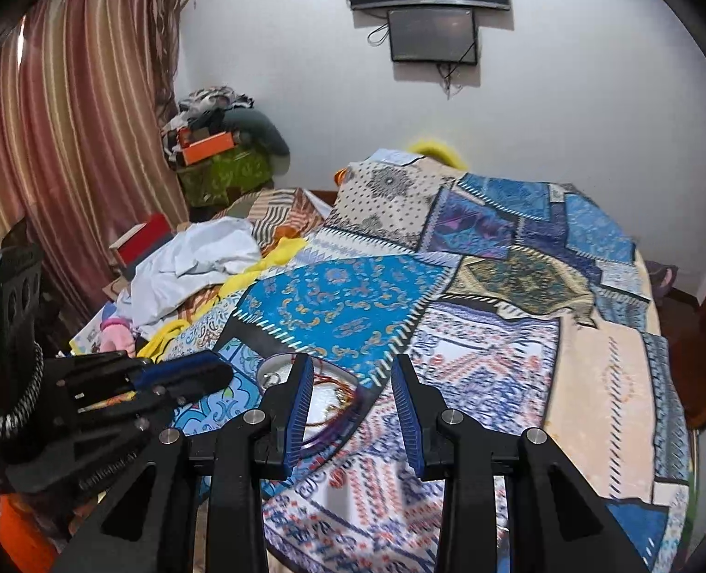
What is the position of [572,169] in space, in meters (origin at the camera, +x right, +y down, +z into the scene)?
(1.083, -0.585, 1.007)

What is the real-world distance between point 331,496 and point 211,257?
0.73 m

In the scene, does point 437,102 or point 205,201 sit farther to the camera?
point 205,201

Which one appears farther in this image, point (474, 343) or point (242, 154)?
point (242, 154)

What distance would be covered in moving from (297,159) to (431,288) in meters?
1.55

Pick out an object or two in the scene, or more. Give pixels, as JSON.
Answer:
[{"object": "dark screen", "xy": [434, 35]}]

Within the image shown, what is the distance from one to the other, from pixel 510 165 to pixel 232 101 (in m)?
1.55

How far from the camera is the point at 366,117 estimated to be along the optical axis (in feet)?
4.32

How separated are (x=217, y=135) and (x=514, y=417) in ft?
5.35

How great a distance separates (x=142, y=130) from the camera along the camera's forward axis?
1203 millimetres

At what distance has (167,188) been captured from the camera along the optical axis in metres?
1.45

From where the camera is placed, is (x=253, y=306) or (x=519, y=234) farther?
(x=519, y=234)

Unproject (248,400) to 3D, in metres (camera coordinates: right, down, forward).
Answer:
(-0.109, 0.118, 0.268)

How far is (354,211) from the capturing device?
2.043 ft

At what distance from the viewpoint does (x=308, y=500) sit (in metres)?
0.16

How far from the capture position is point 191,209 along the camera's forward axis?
1603mm

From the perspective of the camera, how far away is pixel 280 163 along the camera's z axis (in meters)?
1.70

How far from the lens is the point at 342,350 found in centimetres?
31.7
